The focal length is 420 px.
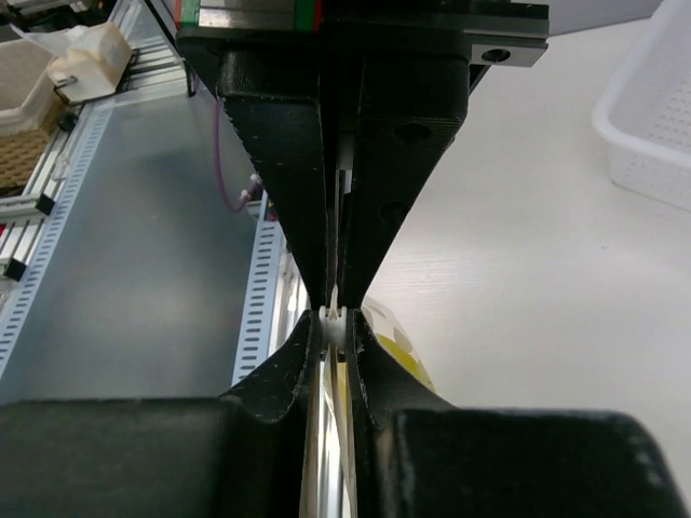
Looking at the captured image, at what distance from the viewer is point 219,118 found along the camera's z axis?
70.0cm

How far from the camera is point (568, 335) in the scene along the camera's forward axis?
0.410 metres

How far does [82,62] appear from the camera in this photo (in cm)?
75.6

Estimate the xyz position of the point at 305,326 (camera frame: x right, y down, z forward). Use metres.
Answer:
(-0.012, 0.019, 0.128)

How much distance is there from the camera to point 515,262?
1.501 ft

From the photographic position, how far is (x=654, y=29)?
43.0 centimetres

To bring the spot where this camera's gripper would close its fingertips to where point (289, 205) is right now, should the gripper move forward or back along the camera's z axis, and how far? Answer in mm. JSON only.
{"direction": "back", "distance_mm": 30}

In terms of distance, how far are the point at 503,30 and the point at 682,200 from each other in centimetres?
45.5

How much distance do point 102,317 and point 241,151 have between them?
1.015 ft

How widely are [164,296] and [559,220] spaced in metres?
0.493

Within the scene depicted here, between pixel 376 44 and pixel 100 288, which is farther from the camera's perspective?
pixel 100 288

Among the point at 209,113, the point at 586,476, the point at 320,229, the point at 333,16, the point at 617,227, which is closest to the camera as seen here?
the point at 586,476

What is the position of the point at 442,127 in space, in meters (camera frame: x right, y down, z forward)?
(0.020, -0.028, 0.087)

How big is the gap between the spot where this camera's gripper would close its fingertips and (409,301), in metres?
0.328

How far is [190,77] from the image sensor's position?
2.453 ft

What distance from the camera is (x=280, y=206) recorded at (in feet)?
0.392

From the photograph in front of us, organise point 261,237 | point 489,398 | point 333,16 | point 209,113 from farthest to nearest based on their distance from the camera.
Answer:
point 209,113, point 261,237, point 489,398, point 333,16

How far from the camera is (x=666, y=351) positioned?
382mm

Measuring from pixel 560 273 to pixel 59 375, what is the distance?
2.019 ft

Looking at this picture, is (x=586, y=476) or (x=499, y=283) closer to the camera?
(x=586, y=476)

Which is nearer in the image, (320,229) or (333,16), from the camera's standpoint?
(333,16)

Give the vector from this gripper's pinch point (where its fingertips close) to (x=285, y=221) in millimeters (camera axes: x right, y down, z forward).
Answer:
(-14, -32, -25)

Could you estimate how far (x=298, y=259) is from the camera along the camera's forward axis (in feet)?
0.444

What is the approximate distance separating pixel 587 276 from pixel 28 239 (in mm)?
807

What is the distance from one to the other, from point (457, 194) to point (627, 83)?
0.657ft

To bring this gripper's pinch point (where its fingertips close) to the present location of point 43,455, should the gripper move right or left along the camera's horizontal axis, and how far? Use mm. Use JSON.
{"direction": "left", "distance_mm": 19}

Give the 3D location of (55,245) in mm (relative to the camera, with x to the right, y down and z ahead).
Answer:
(-454, -27, 656)
